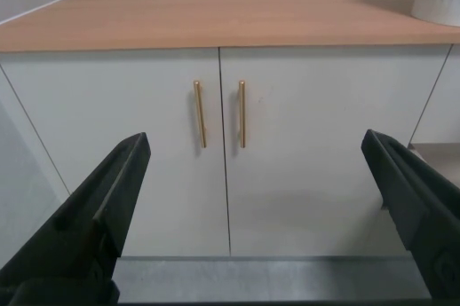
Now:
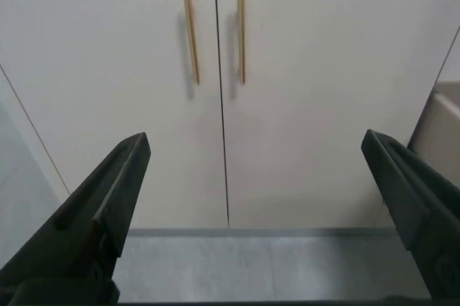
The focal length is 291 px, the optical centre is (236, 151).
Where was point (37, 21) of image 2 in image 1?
[68, 98]
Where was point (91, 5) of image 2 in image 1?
[114, 86]
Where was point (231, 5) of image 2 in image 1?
[233, 87]
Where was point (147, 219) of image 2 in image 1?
[157, 248]
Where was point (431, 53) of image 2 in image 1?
[406, 121]
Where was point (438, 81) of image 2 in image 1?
[413, 142]
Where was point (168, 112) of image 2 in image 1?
[178, 165]
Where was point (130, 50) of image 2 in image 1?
[146, 119]
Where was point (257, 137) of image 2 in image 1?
[255, 184]
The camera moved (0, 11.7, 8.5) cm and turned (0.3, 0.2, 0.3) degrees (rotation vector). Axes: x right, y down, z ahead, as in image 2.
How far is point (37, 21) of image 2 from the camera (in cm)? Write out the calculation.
Same point in image 1: (68, 98)
Lens distortion: small
Corrected for the turn = (68, 98) rotated by (-0.3, -0.2, -0.3) degrees = (67, 100)
Parallax in y = 100 − 21 = 79 px
Pixels from centre = 100 − 151 = -51 px
Depth = (focal length × move down − pixels from centre × move ahead) ÷ parallax = (291 × 11.7 − (-51) × 8.5) ÷ 79 = (3404.7 − (-433.5)) ÷ 79 = 3838.2 ÷ 79 = 48.6 cm
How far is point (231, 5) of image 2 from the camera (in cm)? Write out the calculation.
Same point in image 1: (233, 87)
Lens distortion: small
Corrected for the turn = (233, 87) rotated by (-0.3, -0.2, -0.3) degrees = (232, 89)
Parallax in y = 89 − 5 = 84 px
Pixels from centre = 89 − 151 = -62 px
Depth = (focal length × move down − pixels from centre × move ahead) ÷ parallax = (291 × 11.7 − (-62) × 8.5) ÷ 84 = (3404.7 − (-527)) ÷ 84 = 3931.7 ÷ 84 = 46.8 cm
